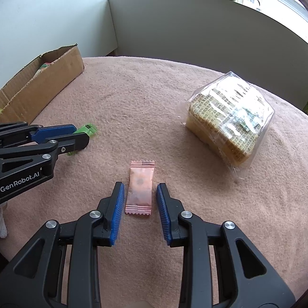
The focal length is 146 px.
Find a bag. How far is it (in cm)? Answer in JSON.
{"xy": [231, 119], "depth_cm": 11.5}
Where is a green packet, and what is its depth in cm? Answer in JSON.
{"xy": [87, 128], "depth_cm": 16.4}
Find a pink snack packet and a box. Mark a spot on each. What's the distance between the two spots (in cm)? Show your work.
Pink snack packet: pixel (140, 190), depth ≈ 12.2 cm
Box: pixel (42, 88), depth ≈ 19.0 cm
Difference in the image plane ≈ 21.3 cm
Depth difference = 19.0 - 12.2 = 6.8 cm
Distance = sqrt(difference in the image plane^2 + depth difference^2) = sqrt(21.3^2 + 6.8^2) = 22.4 cm
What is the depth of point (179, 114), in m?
0.168
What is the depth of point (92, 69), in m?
0.263
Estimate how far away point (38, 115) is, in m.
0.205
